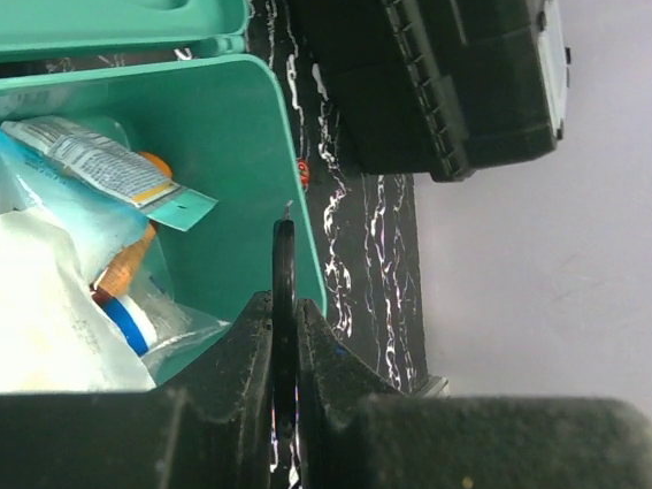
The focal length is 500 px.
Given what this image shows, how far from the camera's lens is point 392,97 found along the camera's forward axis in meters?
0.49

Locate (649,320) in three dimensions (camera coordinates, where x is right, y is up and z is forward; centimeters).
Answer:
(41.9, -9.9, 66.9)

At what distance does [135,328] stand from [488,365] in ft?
2.18

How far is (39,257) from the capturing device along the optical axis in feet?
0.65

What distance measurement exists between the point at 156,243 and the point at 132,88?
10.5 cm

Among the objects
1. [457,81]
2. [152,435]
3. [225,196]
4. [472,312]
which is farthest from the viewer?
[472,312]

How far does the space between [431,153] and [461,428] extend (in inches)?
19.96

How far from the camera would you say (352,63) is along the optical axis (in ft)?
1.59

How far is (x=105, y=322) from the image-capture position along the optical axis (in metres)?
0.21

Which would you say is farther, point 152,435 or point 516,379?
point 516,379

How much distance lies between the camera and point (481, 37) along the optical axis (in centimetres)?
43.3

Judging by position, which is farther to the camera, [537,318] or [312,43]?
[537,318]

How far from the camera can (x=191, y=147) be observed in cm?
29.2

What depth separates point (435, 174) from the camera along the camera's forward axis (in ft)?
1.78

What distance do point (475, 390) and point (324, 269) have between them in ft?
1.38

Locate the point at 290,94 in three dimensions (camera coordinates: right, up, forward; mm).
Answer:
(-35, 144, 479)

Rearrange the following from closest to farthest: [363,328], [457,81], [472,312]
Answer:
[457,81], [363,328], [472,312]

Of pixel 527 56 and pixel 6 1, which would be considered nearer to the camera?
pixel 6 1

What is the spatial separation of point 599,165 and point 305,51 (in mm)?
423

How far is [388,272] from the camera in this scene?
66.0 centimetres

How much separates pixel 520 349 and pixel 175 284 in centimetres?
59.5

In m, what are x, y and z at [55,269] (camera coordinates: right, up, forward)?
(-0.114, -0.011, 0.201)

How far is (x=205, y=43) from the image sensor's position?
21.8 cm
